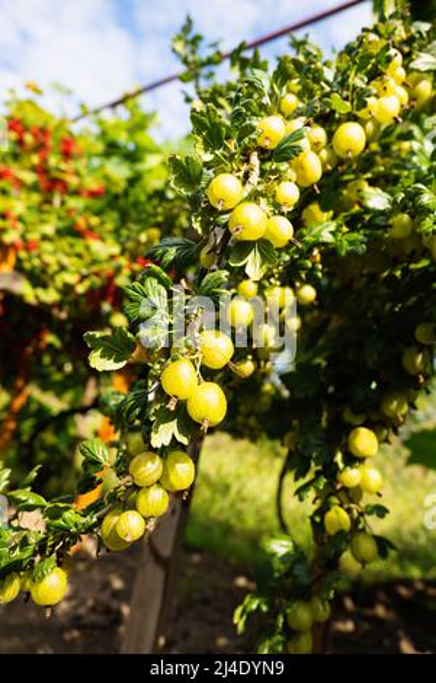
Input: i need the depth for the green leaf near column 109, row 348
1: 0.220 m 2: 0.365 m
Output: 2
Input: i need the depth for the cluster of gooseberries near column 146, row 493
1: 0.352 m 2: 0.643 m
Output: 1
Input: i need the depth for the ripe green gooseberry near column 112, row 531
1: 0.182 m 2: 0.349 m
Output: 2
